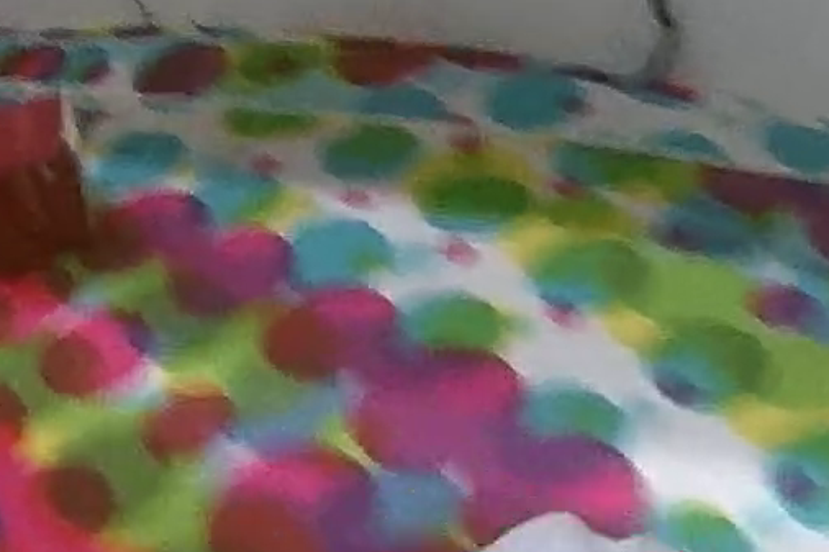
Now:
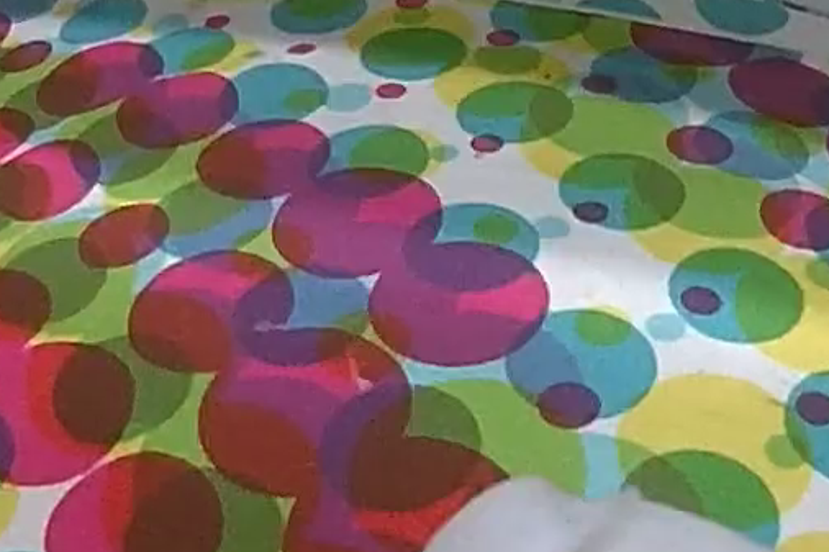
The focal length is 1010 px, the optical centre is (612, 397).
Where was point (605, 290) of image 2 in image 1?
[703, 483]
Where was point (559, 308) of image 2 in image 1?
[660, 506]
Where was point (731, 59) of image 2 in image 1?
[801, 202]
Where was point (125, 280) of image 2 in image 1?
[193, 464]
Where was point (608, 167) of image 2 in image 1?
[688, 334]
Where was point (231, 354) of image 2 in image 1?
[317, 545]
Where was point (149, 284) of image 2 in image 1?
[220, 468]
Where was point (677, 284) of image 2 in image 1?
[770, 468]
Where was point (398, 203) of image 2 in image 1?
[479, 385]
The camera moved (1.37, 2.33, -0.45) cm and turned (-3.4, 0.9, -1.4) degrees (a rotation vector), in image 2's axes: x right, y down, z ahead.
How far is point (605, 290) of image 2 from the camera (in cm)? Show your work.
In image 1: (703, 483)
Lens distortion: small
Without the rotation = (703, 483) rotated by (3.4, -0.9, 1.4) degrees = (685, 425)
Disparity in y = 425 - 290 = 135 px
Pixels from centre = 425 - 397 = 28 px
Depth = (focal length * move down - pixels from centre * move ahead) / disparity = (1010 * 2.33 - 28 * (-0.45)) / 135 = (2353.3 - (-12.6)) / 135 = 2365.9 / 135 = 17.5 cm
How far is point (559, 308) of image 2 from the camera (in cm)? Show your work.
In image 1: (660, 506)
Lens distortion: small
Without the rotation = (660, 506) rotated by (3.4, -0.9, 1.4) degrees = (642, 447)
Disparity in y = 447 - 308 = 139 px
Pixels from centre = 447 - 397 = 50 px
Depth = (focal length * move down - pixels from centre * move ahead) / disparity = (1010 * 2.33 - 50 * (-0.45)) / 139 = (2353.3 - (-22.5)) / 139 = 2375.8 / 139 = 17.1 cm
